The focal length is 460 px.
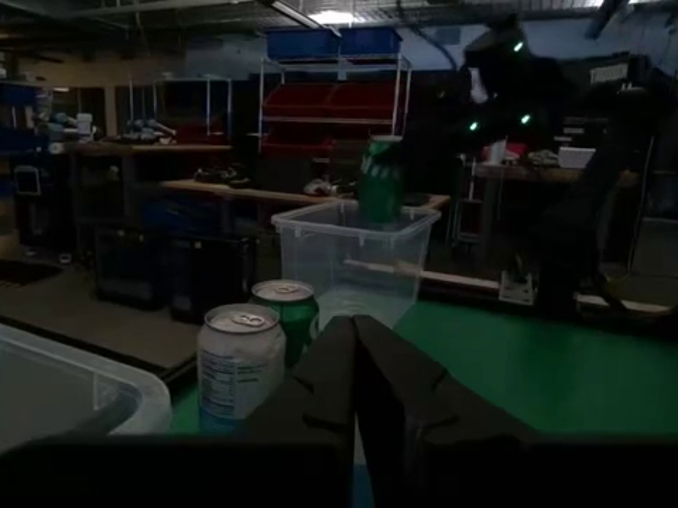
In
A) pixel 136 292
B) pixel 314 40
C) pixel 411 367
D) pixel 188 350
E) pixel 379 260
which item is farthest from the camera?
pixel 314 40

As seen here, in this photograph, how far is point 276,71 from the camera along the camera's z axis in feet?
14.683

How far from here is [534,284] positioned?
79.9 centimetres

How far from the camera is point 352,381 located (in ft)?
0.245

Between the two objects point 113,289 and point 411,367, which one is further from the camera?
point 113,289

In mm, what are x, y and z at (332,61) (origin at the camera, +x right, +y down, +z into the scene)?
(-69, -1842, 4391)

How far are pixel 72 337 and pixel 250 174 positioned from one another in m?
1.569

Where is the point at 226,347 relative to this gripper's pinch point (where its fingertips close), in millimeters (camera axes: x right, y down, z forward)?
(-78, 43, 194)

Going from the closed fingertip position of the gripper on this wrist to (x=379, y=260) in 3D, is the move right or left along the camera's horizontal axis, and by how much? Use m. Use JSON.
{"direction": "right", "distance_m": 0.045}

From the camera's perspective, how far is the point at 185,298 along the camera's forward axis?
9.054ft

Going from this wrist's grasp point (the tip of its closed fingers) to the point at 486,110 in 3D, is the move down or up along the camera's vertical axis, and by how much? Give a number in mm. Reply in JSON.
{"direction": "up", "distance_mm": 201}

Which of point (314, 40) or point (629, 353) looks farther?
point (314, 40)

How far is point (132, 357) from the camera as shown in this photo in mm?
2237

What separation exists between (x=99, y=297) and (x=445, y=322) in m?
2.976

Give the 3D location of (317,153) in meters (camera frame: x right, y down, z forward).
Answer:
(-0.176, -0.782, 3.558)

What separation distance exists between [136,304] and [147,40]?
125.25 inches

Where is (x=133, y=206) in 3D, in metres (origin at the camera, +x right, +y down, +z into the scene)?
(-1.542, -0.355, 3.324)

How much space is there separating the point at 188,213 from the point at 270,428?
11.003 ft

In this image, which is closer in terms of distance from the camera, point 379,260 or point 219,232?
point 379,260

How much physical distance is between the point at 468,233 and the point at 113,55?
13.456 ft

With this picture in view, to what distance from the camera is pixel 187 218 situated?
3.203 meters

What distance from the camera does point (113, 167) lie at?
3.561 m

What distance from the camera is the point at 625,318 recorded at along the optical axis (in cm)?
69.5

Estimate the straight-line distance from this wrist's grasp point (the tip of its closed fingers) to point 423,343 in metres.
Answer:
0.511

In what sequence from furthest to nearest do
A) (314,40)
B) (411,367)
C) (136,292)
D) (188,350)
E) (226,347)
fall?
1. (314,40)
2. (136,292)
3. (188,350)
4. (226,347)
5. (411,367)

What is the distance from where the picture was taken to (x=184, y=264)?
271.6cm

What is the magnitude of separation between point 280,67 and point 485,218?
8.700 ft
